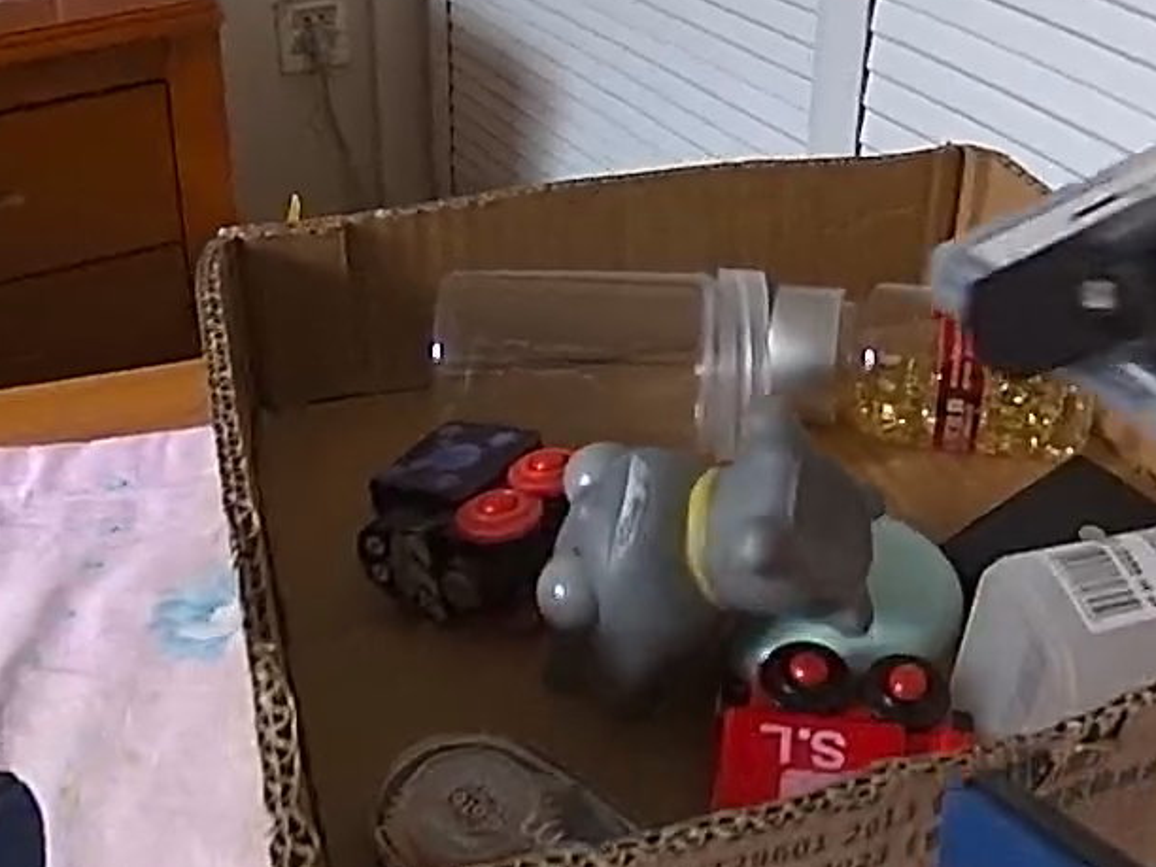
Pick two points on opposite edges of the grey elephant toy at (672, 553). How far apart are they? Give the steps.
Physical size ≈ 7.6 cm
Edges: (537, 600), (871, 486)
Size in the image = √((871 - 537)² + (600 - 486)²) = 353 px
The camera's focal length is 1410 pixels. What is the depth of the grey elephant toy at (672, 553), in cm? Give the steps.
Distance from the camera = focal length × physical size / size in the image = 1410 × 7.6 / 353 = 30.4 cm
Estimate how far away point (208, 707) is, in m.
0.336
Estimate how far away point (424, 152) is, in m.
1.667
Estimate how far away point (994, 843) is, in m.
0.123
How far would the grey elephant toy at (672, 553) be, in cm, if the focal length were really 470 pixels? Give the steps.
Distance from the camera = focal length × physical size / size in the image = 470 × 7.6 / 353 = 10.1 cm
